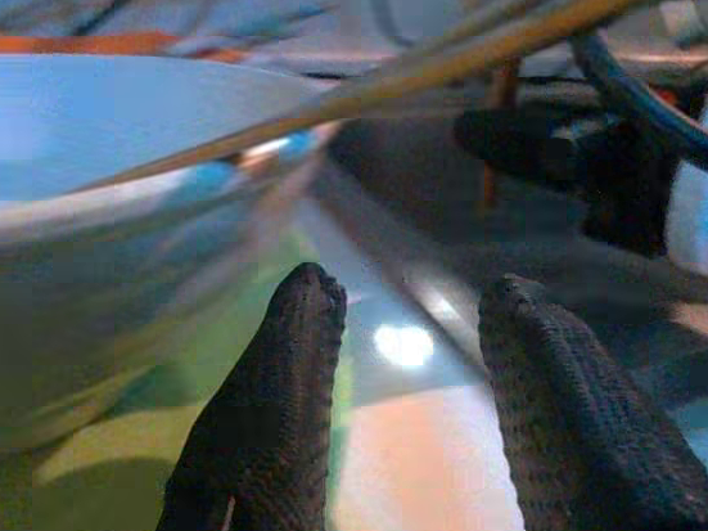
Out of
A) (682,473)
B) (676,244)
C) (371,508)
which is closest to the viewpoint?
(682,473)

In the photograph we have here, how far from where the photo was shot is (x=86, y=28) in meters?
0.418

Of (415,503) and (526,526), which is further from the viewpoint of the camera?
(415,503)

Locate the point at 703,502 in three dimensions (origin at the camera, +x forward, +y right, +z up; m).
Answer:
(0.053, 0.037, -0.025)

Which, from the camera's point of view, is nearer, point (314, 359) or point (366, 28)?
point (314, 359)

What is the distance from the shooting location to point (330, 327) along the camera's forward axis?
0.266 ft

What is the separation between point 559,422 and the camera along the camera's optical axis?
2.49 inches

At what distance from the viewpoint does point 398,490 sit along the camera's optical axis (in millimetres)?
108

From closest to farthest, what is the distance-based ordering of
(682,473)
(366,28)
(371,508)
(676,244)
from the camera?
(682,473) < (371,508) < (676,244) < (366,28)

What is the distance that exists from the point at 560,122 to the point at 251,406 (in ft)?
0.463

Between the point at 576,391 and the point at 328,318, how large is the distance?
0.037 metres

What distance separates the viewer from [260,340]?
0.073 m

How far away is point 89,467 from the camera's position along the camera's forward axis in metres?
0.107

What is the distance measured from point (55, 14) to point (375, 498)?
1.487ft

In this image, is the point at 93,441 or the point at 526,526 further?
the point at 93,441

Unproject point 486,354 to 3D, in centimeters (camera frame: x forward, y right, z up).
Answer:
(9.2, 2.4, -1.6)

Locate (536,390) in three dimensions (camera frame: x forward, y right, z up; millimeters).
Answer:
(69, 25, -17)

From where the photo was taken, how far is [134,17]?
42.9 cm

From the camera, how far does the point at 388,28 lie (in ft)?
1.664

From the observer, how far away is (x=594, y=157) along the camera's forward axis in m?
0.162

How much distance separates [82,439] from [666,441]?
111 mm

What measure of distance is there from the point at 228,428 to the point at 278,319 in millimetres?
19

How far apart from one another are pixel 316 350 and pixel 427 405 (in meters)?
0.065
